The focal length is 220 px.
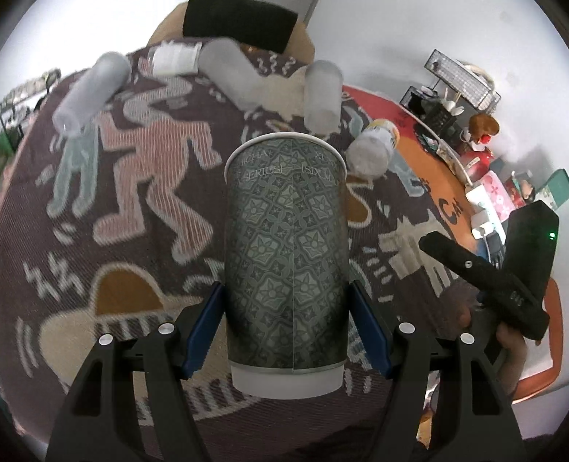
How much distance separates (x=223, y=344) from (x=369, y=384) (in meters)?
0.15

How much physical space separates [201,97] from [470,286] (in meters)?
0.57

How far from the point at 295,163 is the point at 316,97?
10.74 inches

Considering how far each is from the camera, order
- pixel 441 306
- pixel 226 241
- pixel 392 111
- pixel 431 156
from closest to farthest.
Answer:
pixel 226 241 → pixel 441 306 → pixel 431 156 → pixel 392 111

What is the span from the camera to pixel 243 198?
11.3 cm

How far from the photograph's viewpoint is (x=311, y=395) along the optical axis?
8.3cm

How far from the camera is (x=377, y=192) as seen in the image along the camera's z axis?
0.31 metres

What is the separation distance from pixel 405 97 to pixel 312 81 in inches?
22.14

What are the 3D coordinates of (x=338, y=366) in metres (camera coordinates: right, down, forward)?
(0.026, 0.066, 0.093)

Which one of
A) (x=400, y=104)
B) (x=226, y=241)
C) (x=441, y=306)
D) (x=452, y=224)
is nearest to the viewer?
(x=226, y=241)

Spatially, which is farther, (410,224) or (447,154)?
(447,154)

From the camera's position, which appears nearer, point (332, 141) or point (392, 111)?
point (332, 141)

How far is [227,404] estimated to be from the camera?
0.13 meters

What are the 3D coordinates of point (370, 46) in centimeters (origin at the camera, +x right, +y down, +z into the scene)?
(46.1, -99.0, 83.5)

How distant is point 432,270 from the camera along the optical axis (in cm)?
27.0

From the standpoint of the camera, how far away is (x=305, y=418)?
0.467ft

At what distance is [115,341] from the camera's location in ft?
0.20

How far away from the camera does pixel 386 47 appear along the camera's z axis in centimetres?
75.7

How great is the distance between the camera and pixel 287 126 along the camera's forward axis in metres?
0.32

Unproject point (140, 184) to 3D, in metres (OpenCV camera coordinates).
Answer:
(-0.152, -0.048, 0.198)

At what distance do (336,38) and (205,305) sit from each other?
5.263ft

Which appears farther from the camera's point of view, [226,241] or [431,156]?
[431,156]

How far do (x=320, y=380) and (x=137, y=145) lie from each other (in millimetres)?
295
